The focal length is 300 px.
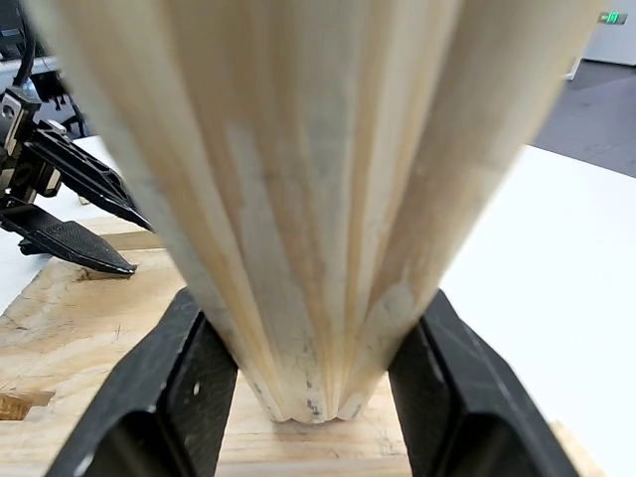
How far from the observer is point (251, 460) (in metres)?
0.10

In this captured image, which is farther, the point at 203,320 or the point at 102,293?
the point at 102,293

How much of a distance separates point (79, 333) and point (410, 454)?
18.6 cm

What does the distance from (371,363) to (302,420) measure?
0.142ft

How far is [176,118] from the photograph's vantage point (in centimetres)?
4.2

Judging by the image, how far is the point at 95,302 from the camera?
18.7 centimetres

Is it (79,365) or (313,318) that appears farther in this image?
(79,365)

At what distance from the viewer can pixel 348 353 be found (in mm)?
68

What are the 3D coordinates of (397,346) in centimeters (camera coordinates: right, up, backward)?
(1.9, -2.0, -6.8)

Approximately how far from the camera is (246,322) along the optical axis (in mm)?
63

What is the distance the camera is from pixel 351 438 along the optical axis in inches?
4.01

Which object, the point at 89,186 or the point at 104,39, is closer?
the point at 104,39

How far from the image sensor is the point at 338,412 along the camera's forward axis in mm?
95

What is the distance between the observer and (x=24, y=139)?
0.17m

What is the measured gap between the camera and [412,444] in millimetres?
65

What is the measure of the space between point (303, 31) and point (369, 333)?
53 millimetres

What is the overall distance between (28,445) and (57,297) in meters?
0.10

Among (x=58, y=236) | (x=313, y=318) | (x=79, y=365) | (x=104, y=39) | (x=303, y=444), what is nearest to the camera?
(x=104, y=39)

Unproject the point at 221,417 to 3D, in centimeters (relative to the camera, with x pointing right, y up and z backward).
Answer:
(-2.2, -3.7, -7.1)

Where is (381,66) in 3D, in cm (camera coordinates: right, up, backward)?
(0.8, 2.4, -3.8)

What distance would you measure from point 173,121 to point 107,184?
0.19 meters

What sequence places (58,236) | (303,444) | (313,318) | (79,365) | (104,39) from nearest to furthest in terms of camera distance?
(104,39) → (313,318) → (303,444) → (79,365) → (58,236)
